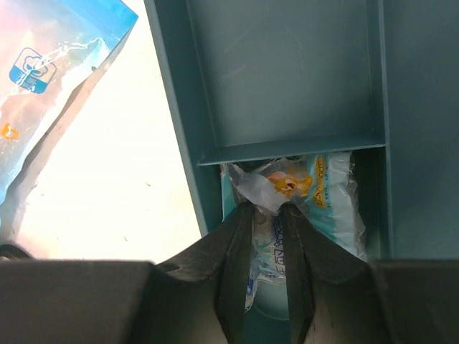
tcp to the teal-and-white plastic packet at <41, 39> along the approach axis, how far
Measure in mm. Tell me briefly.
46 mm ahead.

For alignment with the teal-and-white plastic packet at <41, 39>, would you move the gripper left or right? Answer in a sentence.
I'd say left.

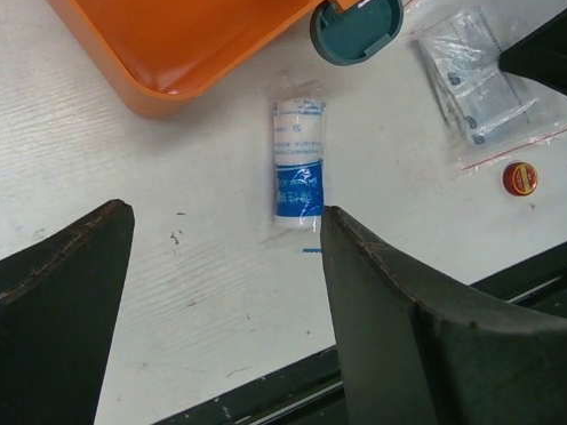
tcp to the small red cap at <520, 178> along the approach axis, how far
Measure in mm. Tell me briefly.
147 mm ahead.

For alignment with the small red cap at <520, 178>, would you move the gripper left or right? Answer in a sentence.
I'd say right.

